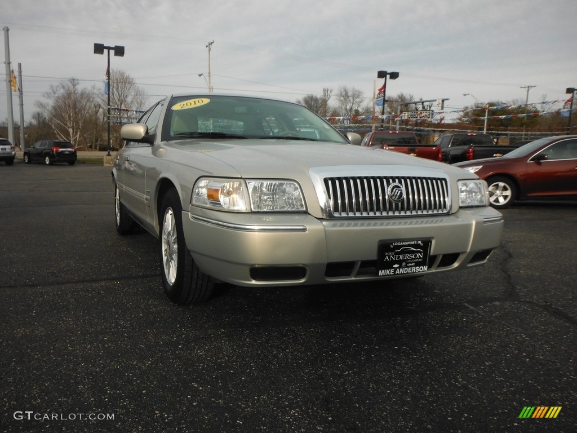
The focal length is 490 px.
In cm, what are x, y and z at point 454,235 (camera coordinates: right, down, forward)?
(97, 11, 284)

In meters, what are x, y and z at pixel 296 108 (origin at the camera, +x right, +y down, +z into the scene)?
(0.08, -1.03, 4.65)

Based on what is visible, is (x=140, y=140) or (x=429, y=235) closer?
(x=429, y=235)

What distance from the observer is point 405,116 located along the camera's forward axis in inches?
1441

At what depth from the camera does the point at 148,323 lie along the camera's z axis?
2963mm

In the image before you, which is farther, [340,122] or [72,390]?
[340,122]

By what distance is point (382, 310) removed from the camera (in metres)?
3.25

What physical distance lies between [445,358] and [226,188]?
1470 millimetres

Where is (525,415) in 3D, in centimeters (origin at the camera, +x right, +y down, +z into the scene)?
(98, 82, 202)

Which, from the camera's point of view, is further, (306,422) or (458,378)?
(458,378)

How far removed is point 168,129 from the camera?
13.1 ft

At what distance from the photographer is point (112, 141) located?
2440 inches

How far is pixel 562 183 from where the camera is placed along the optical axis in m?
8.80

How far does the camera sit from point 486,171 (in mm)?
9078

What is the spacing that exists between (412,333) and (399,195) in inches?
32.2

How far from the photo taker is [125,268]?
4246 mm

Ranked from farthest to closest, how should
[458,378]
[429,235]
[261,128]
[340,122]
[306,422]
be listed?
[340,122] > [261,128] > [429,235] > [458,378] > [306,422]

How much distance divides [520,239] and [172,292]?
4.38m

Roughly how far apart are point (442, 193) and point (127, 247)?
343 centimetres

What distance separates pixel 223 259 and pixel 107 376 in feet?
2.60

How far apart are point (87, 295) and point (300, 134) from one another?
2.11 meters

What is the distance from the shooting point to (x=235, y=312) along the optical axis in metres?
3.16

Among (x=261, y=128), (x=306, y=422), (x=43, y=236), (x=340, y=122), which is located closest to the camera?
(x=306, y=422)
